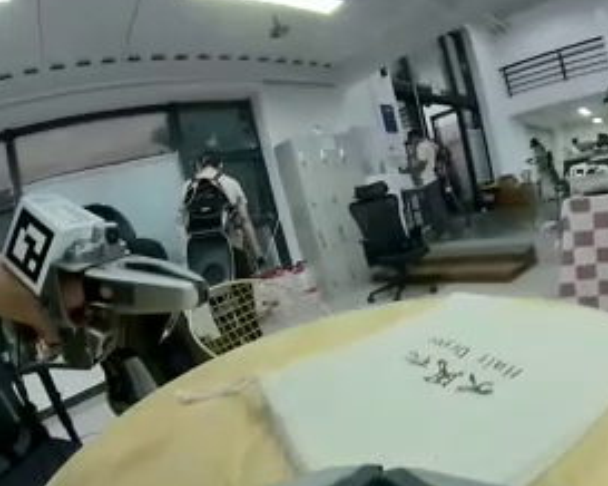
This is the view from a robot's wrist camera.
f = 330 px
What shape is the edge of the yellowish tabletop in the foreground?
The edge of the tabletop is curved and rounded.
camera to the loose drawstring at <197, 397> distance pls
In cm, please.
36.3 centimetres
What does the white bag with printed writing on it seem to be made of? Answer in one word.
Fabric
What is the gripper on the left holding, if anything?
Nothing that can be seen
Depth-wise, which is further back, pixel <190, 473> or pixel <553, 277>?
Pixel <553, 277>
